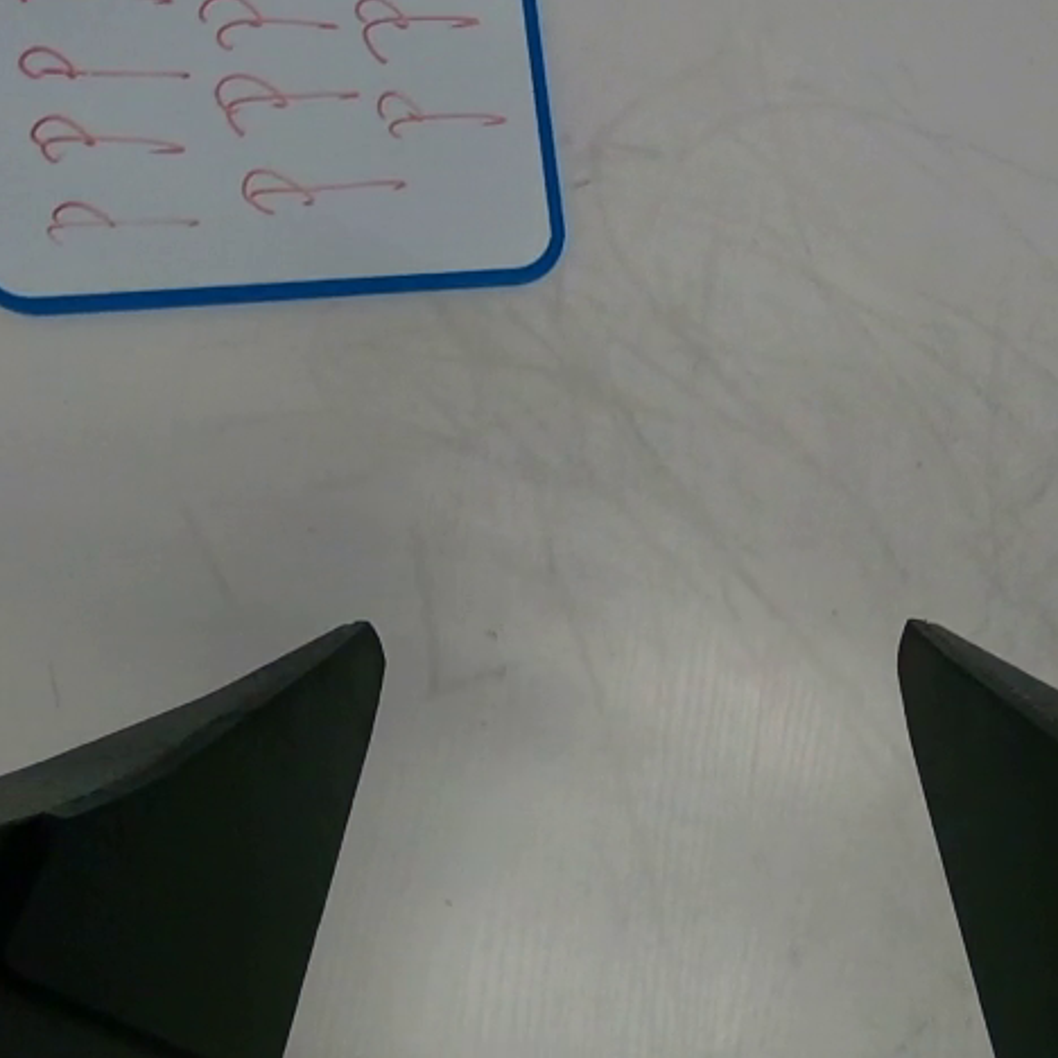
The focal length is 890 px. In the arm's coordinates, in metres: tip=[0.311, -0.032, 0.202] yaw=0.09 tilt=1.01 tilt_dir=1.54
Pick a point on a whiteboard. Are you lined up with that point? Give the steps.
Whiteboard: pixel (172, 143)
Where the gripper would land if lowered vertically: (529, 643)
Offset right in the picture ≈ -0.133 m
Offset up in the picture ≈ 0.184 m
Picture right, in the arm's axes = (cos(yaw), sin(yaw)) = (cos(0.09), sin(0.09)) = (0.996, 0.090)
Picture up, in the arm's axes = (-sin(yaw), cos(yaw)) = (-0.090, 0.996)
Move = offset right × picture right + offset up × picture up = -0.133 × (0.996, 0.090) + 0.184 × (-0.090, 0.996) = (-0.149, 0.171) m
New position = tip + move = (0.311, -0.032) + (-0.149, 0.171) = (0.162, 0.139) m
Length of the move = √((-0.149)² + 0.171²) = 0.227 m
Lined up (within 0.02 m)? 0.227 ≥ 0.02, so no
